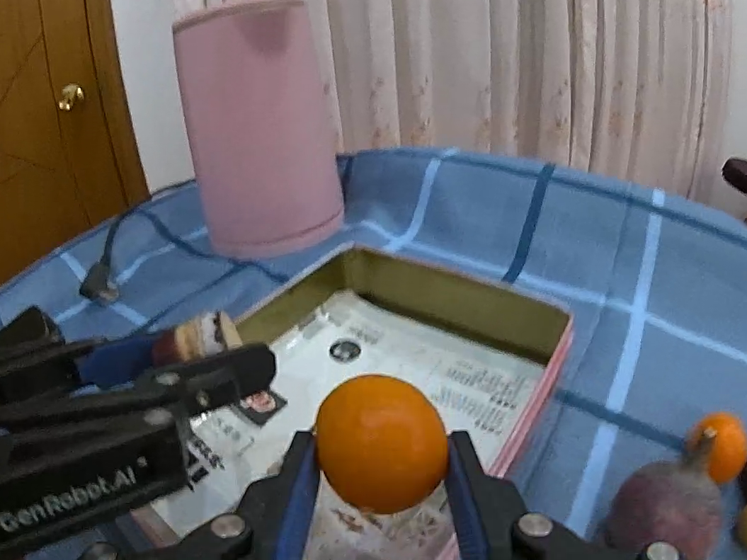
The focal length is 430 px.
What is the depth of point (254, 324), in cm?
23.0
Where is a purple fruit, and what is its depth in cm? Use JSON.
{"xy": [668, 500], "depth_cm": 12.3}
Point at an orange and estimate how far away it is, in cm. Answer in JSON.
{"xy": [381, 437], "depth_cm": 10.3}
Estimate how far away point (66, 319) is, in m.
0.32
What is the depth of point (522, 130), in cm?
122.6
